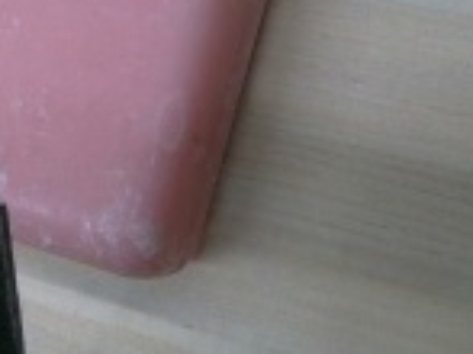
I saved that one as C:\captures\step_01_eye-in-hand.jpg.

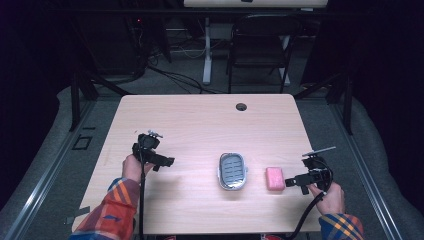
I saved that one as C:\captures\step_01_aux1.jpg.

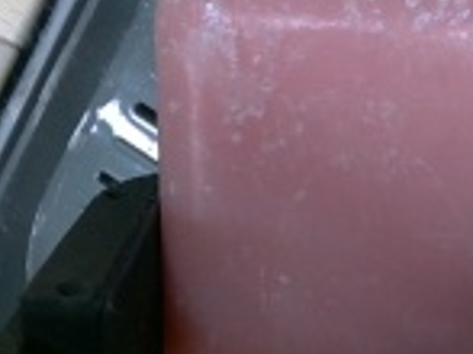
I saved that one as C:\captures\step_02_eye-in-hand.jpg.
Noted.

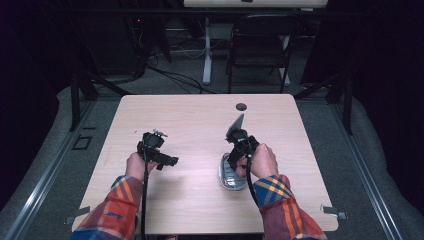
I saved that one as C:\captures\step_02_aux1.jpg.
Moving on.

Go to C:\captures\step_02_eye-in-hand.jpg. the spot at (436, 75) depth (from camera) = 7.5 cm.
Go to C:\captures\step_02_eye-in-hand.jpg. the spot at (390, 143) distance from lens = 7.7 cm.
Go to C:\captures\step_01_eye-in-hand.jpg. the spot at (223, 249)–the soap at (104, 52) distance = 4.9 cm.
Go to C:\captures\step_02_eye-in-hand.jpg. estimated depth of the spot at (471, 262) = 8.0 cm.
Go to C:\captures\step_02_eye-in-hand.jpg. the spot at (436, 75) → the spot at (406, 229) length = 1.8 cm.
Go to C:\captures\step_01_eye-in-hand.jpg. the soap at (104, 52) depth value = 12.8 cm.
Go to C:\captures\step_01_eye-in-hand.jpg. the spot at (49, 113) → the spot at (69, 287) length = 4.7 cm.
